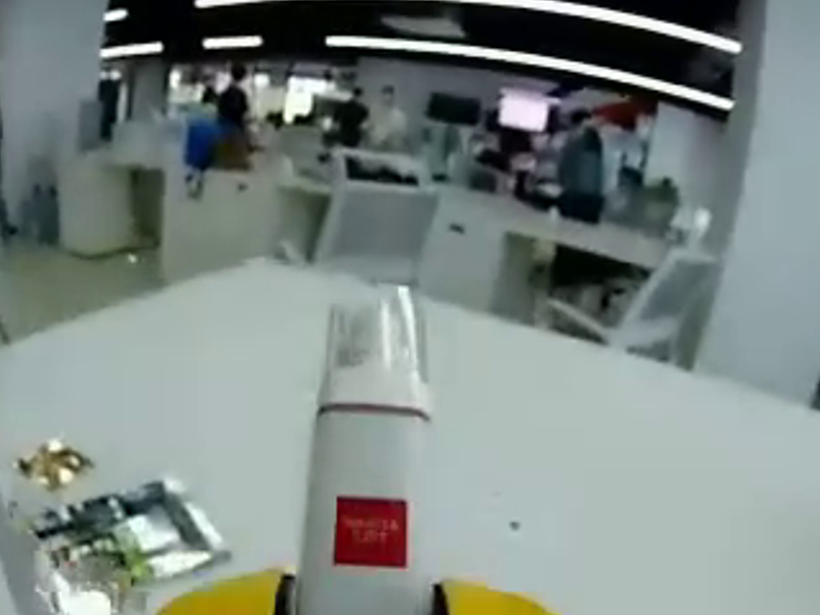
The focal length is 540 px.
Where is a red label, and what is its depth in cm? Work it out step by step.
Location: (368, 521)
Edge pixels: (335, 532), (404, 532)
Size in the image = 404 - 335 = 69 px
True size ≈ 1.4 cm
Depth = focal length · true size / size in the image = 540 · 1.4 / 69 = 11.0 cm
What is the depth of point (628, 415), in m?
0.708
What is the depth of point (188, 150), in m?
2.916
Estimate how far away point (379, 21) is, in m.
4.972
